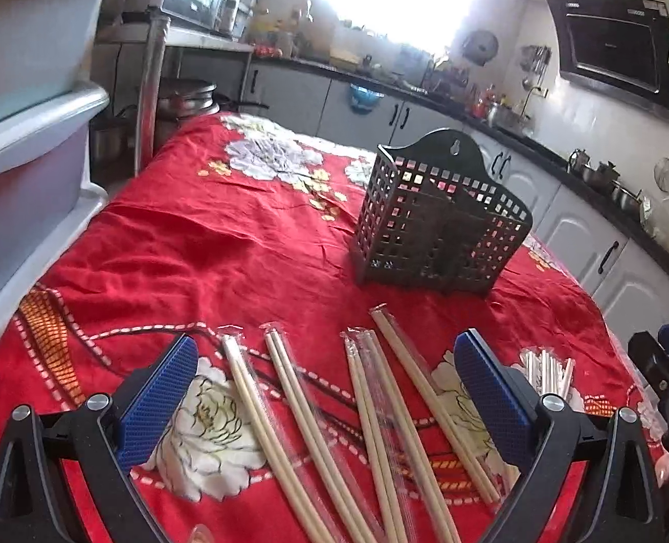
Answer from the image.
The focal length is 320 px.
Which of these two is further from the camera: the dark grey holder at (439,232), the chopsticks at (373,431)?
The dark grey holder
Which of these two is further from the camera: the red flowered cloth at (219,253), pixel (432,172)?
Pixel (432,172)
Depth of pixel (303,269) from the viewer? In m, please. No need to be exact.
About 0.30 m
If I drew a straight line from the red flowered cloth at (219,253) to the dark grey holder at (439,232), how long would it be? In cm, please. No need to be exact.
About 21 cm
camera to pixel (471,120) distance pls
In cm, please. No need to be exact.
About 155 cm
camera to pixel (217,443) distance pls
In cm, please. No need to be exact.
About 15 cm
